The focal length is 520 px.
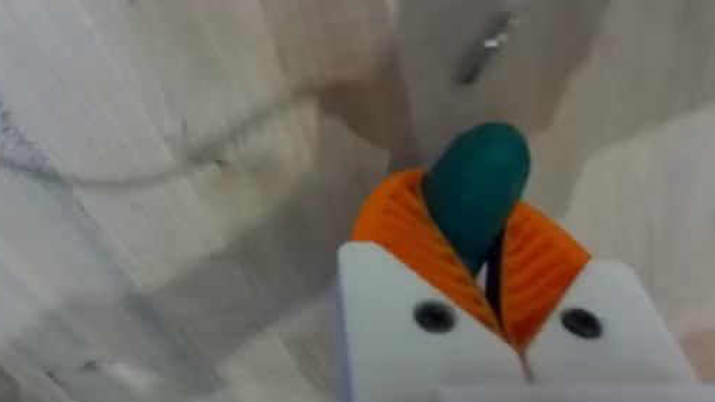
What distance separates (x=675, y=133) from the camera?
210 mm

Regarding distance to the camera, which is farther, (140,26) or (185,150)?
(185,150)

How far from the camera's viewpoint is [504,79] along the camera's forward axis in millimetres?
191

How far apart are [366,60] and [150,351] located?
0.584 ft

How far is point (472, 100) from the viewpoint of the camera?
195 millimetres

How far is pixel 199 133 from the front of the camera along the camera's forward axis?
192 millimetres

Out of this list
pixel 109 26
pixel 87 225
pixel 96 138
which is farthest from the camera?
pixel 87 225

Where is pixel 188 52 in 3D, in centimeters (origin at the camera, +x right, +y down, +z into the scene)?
(-5.8, -5.1, 17.5)

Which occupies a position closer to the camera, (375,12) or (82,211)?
(375,12)

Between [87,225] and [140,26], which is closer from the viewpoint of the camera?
[140,26]

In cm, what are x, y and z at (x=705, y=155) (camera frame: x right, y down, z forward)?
(13.7, -1.8, 21.7)

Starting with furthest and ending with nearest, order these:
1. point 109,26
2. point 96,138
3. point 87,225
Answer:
1. point 87,225
2. point 96,138
3. point 109,26

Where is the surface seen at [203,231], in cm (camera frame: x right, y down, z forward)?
(-6.5, 1.3, 21.7)

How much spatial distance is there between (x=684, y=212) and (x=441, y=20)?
5.51 inches

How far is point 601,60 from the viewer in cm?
19.1

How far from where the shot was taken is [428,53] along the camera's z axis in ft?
0.602

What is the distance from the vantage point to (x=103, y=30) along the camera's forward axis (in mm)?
169

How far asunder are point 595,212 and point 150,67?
187 millimetres

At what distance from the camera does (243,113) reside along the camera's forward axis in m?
0.189

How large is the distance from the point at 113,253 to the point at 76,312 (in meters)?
0.043

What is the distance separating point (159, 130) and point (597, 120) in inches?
6.49

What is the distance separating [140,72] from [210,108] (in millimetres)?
27

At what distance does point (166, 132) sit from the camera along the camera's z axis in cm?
19.1
